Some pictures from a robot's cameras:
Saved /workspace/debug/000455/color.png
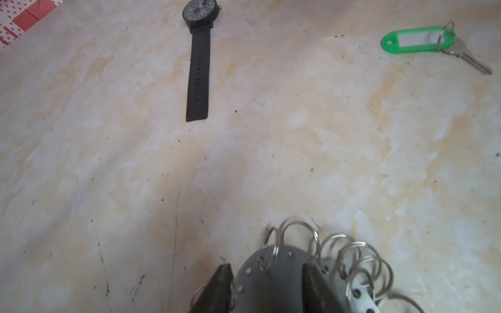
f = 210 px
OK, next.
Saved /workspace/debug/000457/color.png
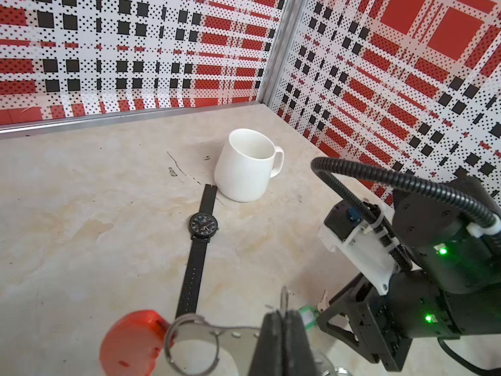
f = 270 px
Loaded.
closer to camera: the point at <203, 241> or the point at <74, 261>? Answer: The point at <74, 261>
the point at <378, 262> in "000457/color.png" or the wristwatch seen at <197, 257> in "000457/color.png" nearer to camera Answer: The point at <378, 262> in "000457/color.png"
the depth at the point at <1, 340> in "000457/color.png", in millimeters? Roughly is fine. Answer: Roughly 269 mm
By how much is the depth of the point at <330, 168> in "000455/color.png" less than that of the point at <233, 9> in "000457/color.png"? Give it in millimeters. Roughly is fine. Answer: 457 mm
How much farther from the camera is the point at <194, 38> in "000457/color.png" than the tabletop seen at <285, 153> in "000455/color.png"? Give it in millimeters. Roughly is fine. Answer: 440 mm
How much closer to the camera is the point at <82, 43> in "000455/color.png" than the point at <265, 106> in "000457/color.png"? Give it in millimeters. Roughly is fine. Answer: 489 mm
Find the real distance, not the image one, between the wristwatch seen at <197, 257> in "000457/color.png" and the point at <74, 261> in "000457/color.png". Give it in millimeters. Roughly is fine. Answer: Roughly 132 mm
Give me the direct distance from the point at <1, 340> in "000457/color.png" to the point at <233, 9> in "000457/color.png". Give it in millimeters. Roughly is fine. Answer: Roughly 616 mm
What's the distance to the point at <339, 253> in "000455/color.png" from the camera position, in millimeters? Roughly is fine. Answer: Roughly 115 mm
